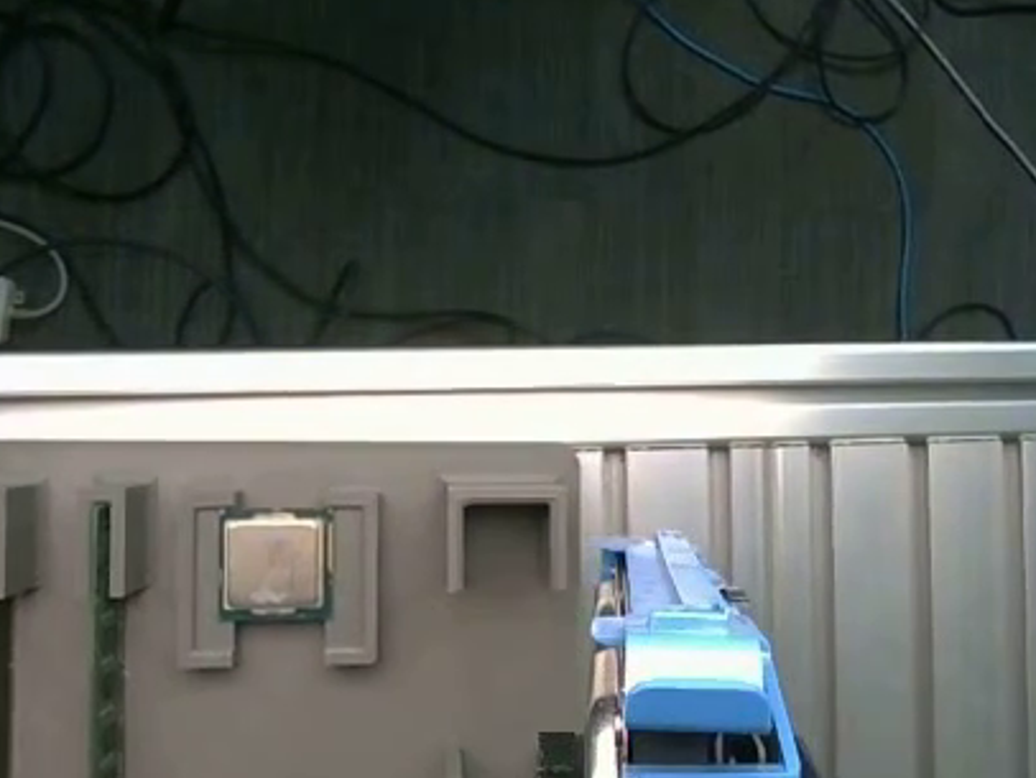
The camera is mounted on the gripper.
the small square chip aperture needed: 3.5 centimeters
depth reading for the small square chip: 33.5 centimeters
